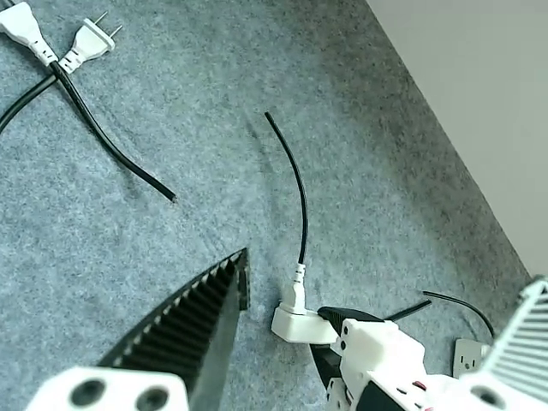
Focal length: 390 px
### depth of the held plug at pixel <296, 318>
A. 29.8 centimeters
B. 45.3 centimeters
A.

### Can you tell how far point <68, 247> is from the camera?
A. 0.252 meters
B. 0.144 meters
A.

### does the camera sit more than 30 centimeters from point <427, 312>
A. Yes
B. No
A.

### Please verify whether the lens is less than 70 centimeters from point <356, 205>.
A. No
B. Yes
B.

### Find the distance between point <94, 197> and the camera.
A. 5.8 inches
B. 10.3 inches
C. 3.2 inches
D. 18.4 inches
B.

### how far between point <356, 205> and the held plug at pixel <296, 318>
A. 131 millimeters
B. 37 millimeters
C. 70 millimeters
A.

